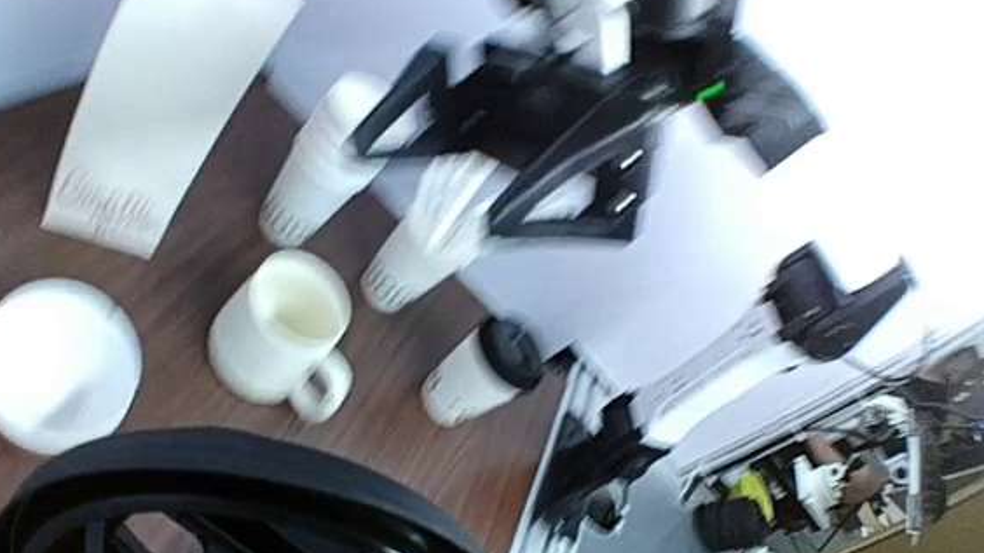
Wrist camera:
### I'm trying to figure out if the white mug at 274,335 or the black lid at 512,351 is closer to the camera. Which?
The white mug

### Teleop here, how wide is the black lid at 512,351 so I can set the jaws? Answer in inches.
3.1 in

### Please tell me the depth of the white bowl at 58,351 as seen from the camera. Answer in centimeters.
36.2 cm

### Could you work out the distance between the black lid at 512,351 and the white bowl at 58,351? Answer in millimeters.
406 mm

